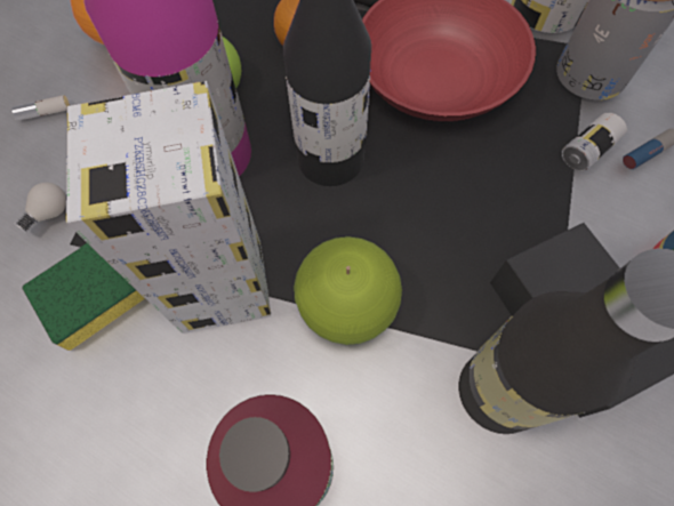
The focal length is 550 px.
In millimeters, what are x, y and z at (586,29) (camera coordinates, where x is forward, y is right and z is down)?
(460, 204, -185)

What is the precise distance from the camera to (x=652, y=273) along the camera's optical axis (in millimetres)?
205

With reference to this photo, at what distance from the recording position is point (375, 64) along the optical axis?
0.512 metres

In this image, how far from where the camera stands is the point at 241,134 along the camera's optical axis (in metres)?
0.454

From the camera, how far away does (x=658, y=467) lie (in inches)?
15.67

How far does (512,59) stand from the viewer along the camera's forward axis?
0.503m

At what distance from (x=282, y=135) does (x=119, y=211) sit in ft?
0.910

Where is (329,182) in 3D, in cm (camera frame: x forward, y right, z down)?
(47.6, -0.7, -6.2)

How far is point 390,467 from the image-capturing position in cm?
39.7

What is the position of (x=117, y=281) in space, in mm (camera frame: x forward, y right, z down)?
(421, -172, 22)

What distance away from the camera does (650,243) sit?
46.1cm

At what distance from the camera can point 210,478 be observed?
281 mm

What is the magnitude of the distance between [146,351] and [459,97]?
0.354 m

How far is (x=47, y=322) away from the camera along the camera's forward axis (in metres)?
0.408

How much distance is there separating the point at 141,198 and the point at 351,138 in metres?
0.212
